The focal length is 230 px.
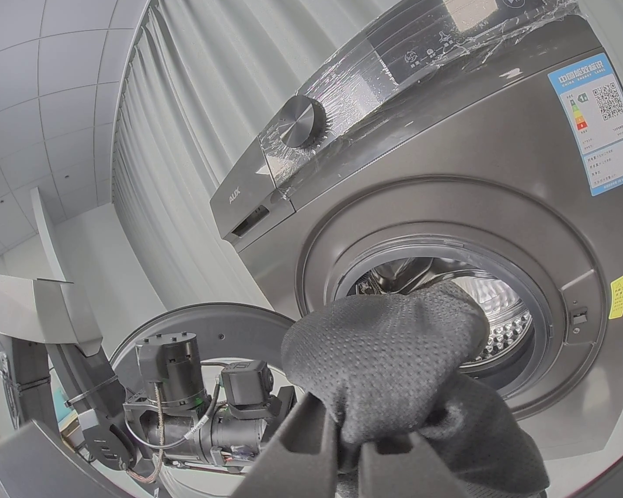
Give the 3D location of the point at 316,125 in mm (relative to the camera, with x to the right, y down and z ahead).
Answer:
(3, -129, 219)

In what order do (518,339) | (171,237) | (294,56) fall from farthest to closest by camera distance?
(171,237)
(294,56)
(518,339)

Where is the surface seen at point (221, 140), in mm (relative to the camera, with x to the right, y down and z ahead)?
(-483, -559, 1092)

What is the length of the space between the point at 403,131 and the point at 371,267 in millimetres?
163

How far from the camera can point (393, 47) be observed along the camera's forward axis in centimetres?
15.2

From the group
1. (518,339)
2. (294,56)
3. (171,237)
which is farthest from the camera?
(171,237)

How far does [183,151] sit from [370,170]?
153.3 centimetres

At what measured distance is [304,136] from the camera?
0.746ft

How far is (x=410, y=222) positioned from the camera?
23.2 centimetres

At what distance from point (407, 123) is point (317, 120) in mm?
92

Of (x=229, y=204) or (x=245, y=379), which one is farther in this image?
(x=229, y=204)

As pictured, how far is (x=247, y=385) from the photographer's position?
0.558ft

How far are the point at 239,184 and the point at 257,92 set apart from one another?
30.13 inches

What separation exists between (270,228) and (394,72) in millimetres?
269

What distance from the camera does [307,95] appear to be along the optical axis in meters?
0.227

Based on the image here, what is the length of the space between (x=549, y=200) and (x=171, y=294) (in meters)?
3.427

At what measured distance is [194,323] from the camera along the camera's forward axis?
12.69 inches

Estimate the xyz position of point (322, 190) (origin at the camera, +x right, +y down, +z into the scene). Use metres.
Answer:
(0.013, -0.070, 0.267)

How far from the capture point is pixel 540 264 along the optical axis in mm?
159

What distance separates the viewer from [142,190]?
212.1cm

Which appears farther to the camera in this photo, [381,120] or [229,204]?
[229,204]

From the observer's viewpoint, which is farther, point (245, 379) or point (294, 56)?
point (294, 56)

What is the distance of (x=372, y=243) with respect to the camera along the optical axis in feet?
0.897
